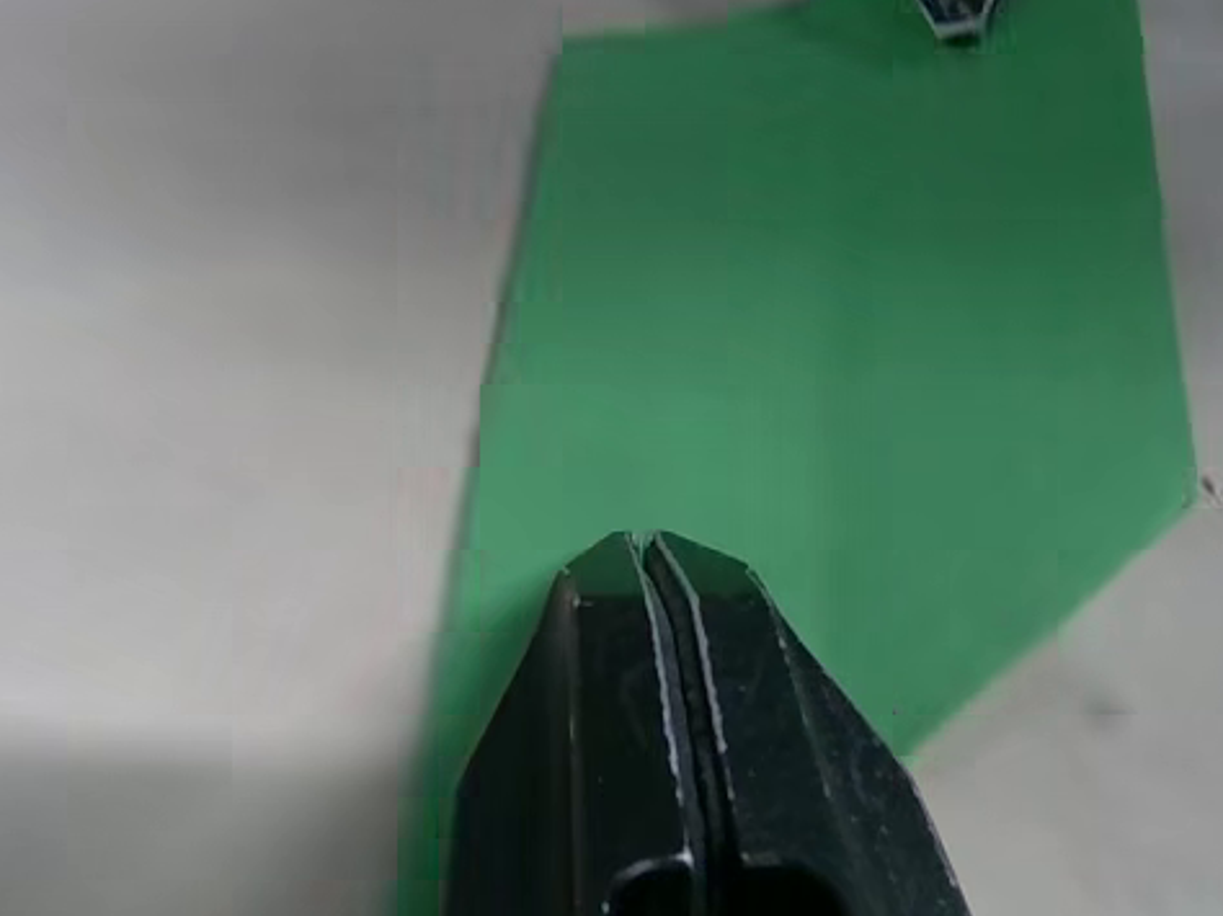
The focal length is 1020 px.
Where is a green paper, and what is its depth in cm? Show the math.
Position in the image: (839, 328)
Opposite edges: (481, 447), (1124, 561)
Size in the image = sqrt((1124 - 481)^2 + (561 - 447)^2) = 653 px
True size: about 6.6 cm
Distance = focal length * true size / size in the image = 1020 * 6.6 / 653 = 10.3 cm
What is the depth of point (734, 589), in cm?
8.0
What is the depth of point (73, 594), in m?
0.102
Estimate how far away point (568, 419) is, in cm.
11.0
